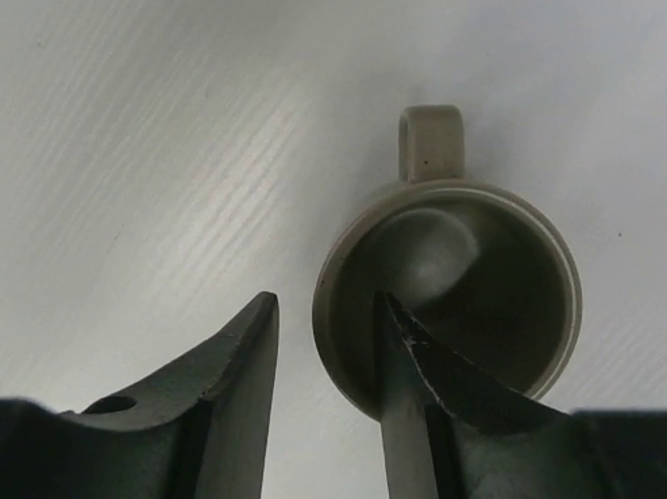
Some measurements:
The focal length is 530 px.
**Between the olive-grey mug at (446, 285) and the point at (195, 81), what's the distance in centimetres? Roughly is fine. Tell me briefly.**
approx 11 cm

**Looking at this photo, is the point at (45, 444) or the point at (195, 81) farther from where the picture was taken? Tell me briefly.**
I'd go with the point at (195, 81).

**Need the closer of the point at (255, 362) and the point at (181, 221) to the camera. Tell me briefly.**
Should be the point at (255, 362).

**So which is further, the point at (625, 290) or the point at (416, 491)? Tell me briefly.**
The farther one is the point at (625, 290).

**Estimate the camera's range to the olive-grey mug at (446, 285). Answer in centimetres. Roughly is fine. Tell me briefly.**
Looks like 17 cm.

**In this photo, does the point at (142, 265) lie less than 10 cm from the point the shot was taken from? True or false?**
false

